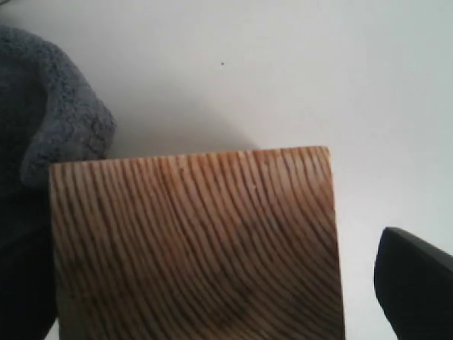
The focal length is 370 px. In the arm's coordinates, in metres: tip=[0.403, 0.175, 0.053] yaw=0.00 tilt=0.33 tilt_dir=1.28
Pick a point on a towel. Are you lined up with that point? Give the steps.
Towel: pixel (29, 114)
Spot straight below the gripper: (224, 272)
Gap right in the image ≈ -0.073 m
Gap up in the image ≈ 0.052 m
Image right, in the arm's axes = (cos(yaw), sin(yaw)) = (cos(0.00), sin(0.00)) = (1.000, 0.000)
Image up, in the arm's axes = (-sin(yaw), cos(yaw)) = (0.000, 1.000)
Move = gap right · image right + gap up · image up = -0.073 · (1.000, 0.000) + 0.052 · (0.000, 1.000) = (-0.073, 0.052) m
Goal = tip + move = (0.403, 0.175) + (-0.073, 0.052) = (0.330, 0.227) m
Distance to move = √((-0.073)² + 0.052²) = 0.090 m
Lined up (within 0.02 m)? 0.090 ≥ 0.02, so no
